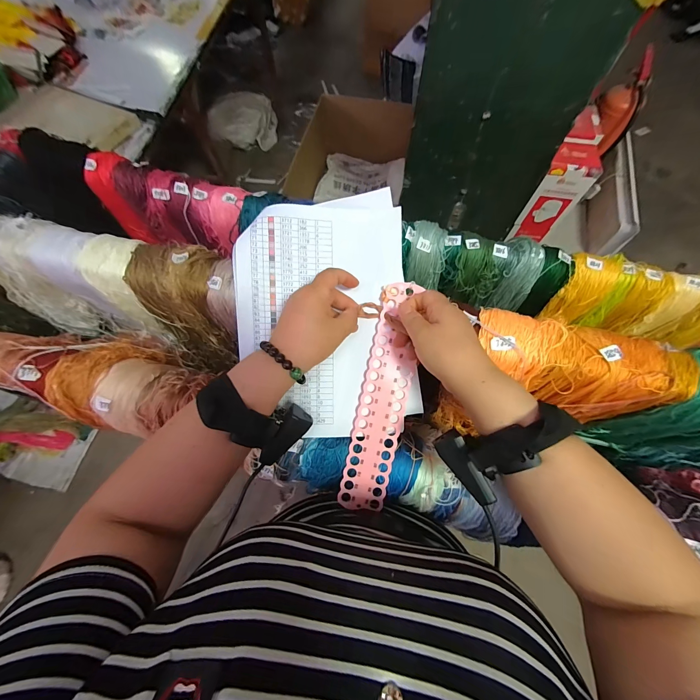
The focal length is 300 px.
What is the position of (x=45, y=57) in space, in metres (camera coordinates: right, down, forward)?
(-1.324, -1.269, 1.289)

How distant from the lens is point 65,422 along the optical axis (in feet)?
5.071

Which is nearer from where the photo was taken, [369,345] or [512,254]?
[369,345]

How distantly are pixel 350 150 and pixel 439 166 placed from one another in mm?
999

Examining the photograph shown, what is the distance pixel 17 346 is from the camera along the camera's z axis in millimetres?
444

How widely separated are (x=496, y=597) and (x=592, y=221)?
63.73 inches

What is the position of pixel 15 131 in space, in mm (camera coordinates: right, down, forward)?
(-622, -406, 551)

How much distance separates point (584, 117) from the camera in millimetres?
929

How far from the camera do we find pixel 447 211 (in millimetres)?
1039

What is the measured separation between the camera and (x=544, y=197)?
37.73 inches

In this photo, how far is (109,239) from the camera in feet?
1.445

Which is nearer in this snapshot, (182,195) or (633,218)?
(182,195)

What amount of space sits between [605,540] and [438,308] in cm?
23.2

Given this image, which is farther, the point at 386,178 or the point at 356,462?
the point at 386,178

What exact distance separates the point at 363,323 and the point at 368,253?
0.094m

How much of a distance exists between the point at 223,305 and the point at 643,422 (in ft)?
2.019

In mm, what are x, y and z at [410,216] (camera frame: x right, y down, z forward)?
(221, -488, 1080)

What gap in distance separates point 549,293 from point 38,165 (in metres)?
0.958

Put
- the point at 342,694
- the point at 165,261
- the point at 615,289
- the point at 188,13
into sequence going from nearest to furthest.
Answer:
the point at 342,694, the point at 165,261, the point at 615,289, the point at 188,13

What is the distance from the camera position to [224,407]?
0.275 meters

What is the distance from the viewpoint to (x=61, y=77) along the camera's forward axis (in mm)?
1359

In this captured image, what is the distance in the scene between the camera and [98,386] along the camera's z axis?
40.3 centimetres

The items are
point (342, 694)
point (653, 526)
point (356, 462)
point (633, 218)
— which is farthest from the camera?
point (633, 218)
